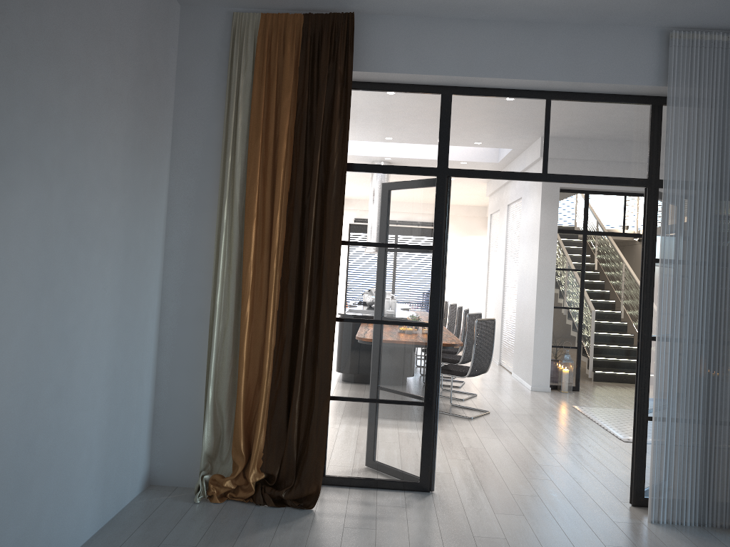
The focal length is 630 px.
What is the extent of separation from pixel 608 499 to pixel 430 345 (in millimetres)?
1583

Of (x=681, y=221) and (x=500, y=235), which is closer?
(x=681, y=221)

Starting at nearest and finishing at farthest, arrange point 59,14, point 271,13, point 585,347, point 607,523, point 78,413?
1. point 59,14
2. point 78,413
3. point 607,523
4. point 271,13
5. point 585,347

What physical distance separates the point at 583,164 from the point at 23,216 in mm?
3310

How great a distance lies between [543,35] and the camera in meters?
4.01

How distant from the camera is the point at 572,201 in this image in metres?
8.53

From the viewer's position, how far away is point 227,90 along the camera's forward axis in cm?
401

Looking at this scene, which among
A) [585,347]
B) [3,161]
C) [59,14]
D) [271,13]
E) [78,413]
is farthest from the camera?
[585,347]

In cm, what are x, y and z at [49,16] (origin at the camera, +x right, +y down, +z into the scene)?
(-127, -97, 255)

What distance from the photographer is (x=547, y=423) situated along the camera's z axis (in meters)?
6.42

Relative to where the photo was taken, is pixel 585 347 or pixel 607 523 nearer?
pixel 607 523

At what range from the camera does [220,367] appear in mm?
3935

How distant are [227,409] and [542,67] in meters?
2.93

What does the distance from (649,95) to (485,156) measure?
114 cm

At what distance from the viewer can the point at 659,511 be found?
152 inches

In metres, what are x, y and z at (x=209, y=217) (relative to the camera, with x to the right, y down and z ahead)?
(-0.99, -0.25, 4.04)

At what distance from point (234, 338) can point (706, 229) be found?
3.01 meters

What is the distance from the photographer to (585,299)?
9886 millimetres

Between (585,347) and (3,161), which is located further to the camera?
(585,347)

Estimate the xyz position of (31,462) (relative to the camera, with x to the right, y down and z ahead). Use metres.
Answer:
(-1.38, 0.85, 2.61)

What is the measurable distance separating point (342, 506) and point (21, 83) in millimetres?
2848

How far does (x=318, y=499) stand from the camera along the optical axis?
3.92 metres

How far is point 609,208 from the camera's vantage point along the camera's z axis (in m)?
8.52
